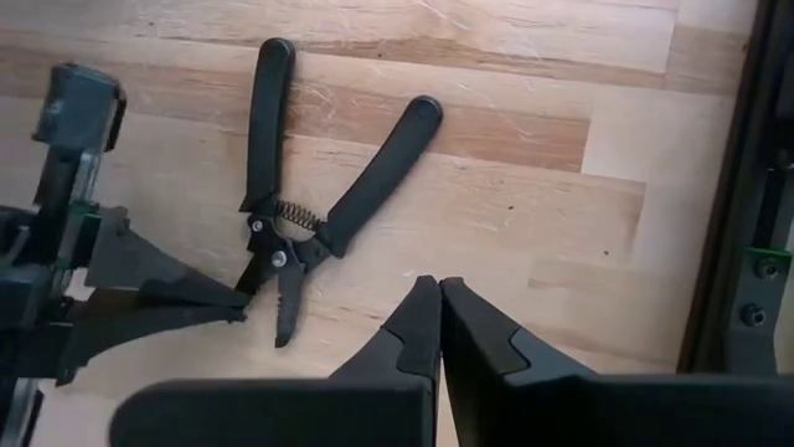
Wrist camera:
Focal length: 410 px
Prompt: How far back from the lens is the pliers?
Response: About 0.219 m

Prompt: Would you mind estimating how wide the ribbed dark handle seen at column 356, row 206 is?
Response: About 0.019 m

Prompt: So how long's the ribbed dark handle seen at column 356, row 206?
Response: About 0.094 m

